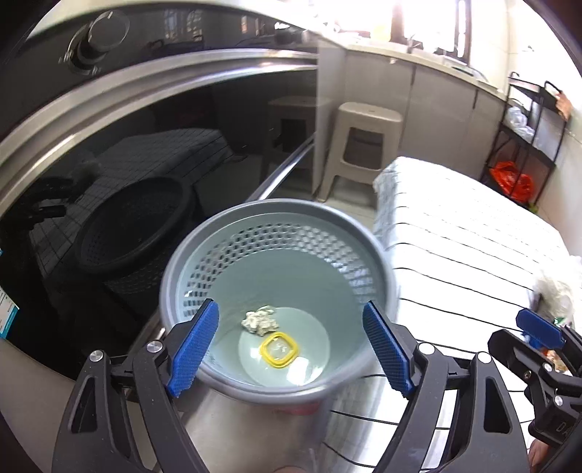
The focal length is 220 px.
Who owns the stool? Can't tell from the photo.
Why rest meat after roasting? So it keeps more of its juices.
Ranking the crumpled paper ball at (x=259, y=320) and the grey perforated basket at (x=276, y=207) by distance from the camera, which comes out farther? the crumpled paper ball
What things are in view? A grey basket, yellow ring, crumpled item, stool, black rack, striped white surface and gripper fingers.
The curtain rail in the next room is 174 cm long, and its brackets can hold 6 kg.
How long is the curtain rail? The curtain rail is 174 cm long.
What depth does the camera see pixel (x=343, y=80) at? roughly 0.881 m
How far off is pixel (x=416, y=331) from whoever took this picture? roughly 0.204 m
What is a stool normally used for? It is normally used for sitting on.
